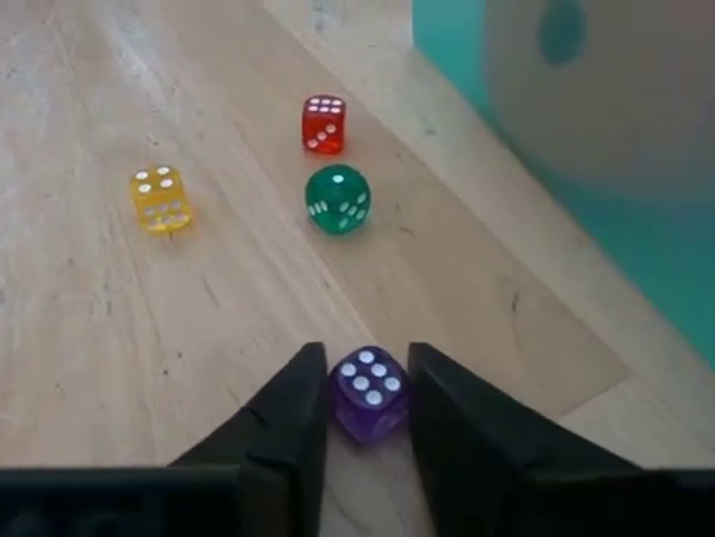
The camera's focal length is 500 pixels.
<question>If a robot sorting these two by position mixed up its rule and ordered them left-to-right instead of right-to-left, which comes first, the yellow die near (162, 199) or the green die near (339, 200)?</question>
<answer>the yellow die</answer>
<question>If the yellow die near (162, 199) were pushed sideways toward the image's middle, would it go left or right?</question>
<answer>right</answer>
